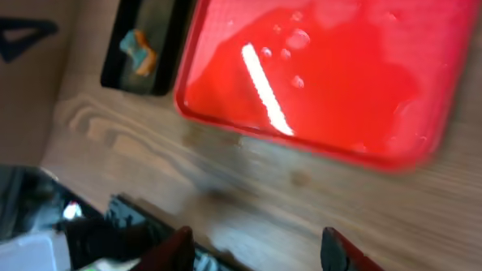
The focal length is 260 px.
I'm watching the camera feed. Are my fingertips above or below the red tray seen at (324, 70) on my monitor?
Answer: below
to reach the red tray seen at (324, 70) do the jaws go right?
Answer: yes
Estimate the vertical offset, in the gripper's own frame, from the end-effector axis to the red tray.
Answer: up 1.1 cm
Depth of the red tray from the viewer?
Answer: about 35.8 cm
